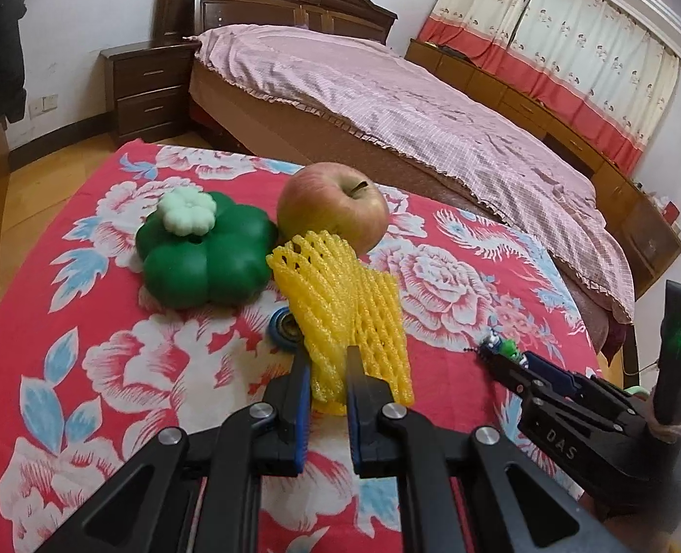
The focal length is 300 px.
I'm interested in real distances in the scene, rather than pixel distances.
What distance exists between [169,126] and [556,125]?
304.8 centimetres

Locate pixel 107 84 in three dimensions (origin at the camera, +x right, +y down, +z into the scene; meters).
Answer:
(-1.128, -0.941, 0.902)

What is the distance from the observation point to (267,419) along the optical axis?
0.072 metres

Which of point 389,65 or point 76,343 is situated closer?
point 76,343

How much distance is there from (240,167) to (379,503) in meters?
0.296

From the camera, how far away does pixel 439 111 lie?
3.473ft

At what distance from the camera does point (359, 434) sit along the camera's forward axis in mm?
72

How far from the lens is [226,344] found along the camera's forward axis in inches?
6.17

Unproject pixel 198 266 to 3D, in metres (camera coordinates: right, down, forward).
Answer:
(-0.079, -0.006, 0.154)

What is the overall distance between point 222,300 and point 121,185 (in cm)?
16.9

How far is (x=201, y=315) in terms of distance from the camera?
0.534 feet

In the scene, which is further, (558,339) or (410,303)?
(558,339)

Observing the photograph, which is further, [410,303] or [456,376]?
[410,303]

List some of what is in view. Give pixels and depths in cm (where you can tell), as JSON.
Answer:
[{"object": "yellow foam mesh fruit sleeve", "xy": [340, 314]}, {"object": "red floral tablecloth", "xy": [90, 368], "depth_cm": 11.7}, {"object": "red-yellow apple", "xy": [332, 207], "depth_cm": 17.4}]

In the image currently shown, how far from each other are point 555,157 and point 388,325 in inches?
78.64

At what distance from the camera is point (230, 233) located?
6.94 inches

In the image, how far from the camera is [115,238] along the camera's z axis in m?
0.176

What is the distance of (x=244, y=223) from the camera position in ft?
0.609
